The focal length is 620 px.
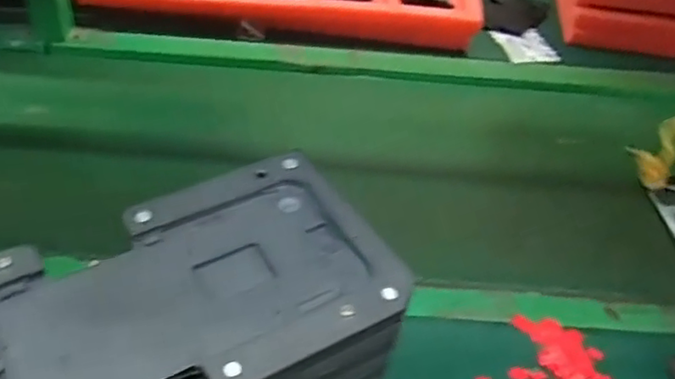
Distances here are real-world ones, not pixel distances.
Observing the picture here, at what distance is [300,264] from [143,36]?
644 millimetres

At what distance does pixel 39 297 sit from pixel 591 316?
0.498 m

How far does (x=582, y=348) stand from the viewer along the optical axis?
566 millimetres

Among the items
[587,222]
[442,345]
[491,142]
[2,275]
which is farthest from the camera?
[491,142]

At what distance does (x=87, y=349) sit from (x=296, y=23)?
692 millimetres

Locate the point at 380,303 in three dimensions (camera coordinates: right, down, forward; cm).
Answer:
(1.8, 5.0, 27.6)

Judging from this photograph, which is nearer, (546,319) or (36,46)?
(546,319)

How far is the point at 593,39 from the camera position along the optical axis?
36.42 inches

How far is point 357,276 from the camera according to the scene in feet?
0.931

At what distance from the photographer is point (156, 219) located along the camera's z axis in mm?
297

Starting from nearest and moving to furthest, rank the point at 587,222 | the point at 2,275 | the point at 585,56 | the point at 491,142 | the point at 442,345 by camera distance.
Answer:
the point at 2,275, the point at 442,345, the point at 587,222, the point at 491,142, the point at 585,56

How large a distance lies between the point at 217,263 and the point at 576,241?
0.578 m

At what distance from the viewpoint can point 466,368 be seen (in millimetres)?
549

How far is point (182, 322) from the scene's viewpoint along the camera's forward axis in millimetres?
261

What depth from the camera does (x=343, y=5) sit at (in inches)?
33.79

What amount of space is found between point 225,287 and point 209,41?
0.629 metres

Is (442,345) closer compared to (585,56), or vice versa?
(442,345)

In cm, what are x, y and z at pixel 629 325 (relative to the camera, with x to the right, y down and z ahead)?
(26.5, 12.5, 59.6)

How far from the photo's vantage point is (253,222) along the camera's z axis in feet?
1.013

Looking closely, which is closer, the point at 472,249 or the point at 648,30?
the point at 472,249

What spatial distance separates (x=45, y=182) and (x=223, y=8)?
0.351 m

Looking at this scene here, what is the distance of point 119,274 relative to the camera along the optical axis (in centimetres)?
27.2

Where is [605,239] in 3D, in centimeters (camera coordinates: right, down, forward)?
(30.3, 5.8, 74.6)
